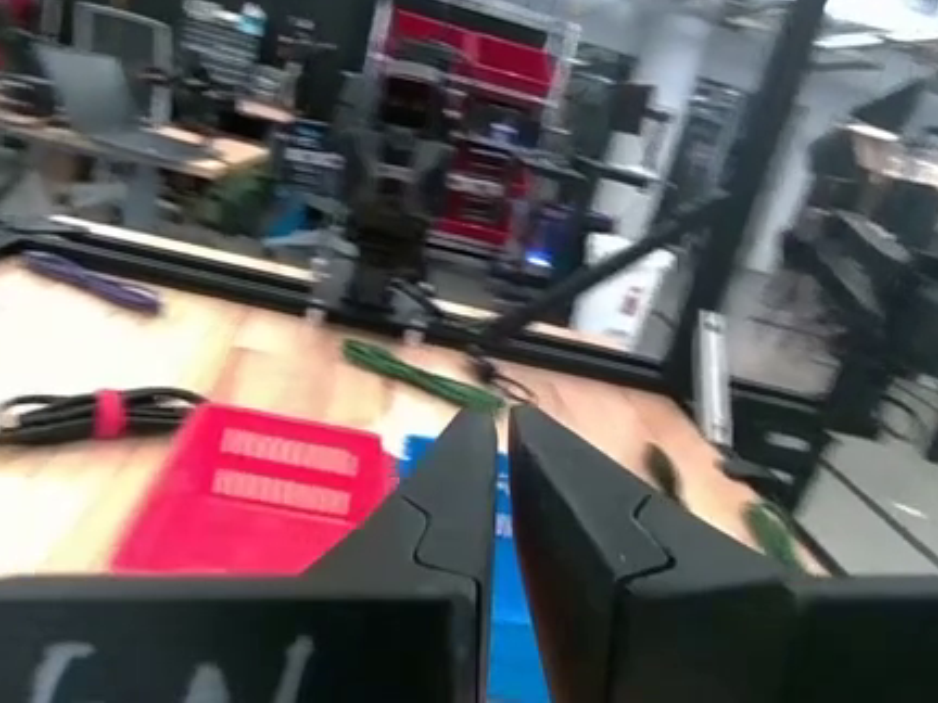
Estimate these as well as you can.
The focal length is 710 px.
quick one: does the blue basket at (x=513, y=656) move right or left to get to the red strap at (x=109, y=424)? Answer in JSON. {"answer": "left"}
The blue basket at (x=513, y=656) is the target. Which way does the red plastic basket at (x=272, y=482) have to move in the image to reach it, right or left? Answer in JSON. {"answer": "right"}
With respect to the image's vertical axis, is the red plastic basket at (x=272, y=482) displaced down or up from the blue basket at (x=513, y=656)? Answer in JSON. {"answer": "up"}
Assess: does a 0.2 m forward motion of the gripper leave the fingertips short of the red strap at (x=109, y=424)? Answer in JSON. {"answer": true}
